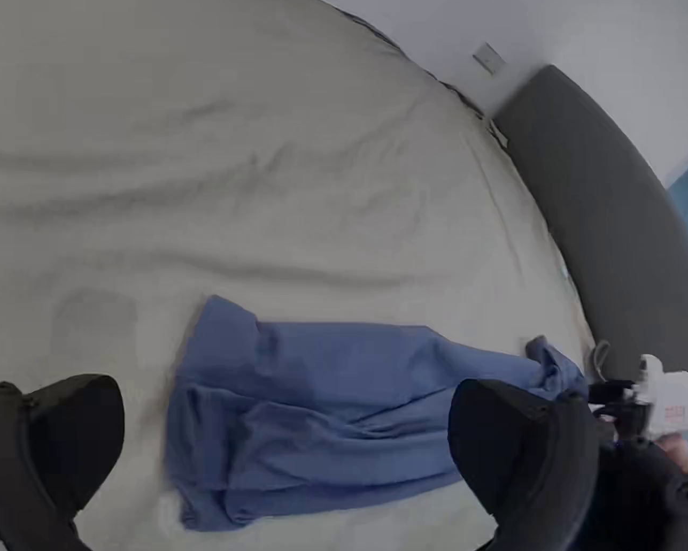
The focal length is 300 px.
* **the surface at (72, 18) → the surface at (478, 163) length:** 92.7 centimeters
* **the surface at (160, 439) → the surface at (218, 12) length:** 60.5 centimeters
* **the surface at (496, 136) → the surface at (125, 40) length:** 150.7 centimeters
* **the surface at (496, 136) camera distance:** 127.1 centimeters
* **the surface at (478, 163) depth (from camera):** 76.6 centimeters
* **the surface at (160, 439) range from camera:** 13.2 centimeters
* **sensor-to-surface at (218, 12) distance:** 35.9 centimeters
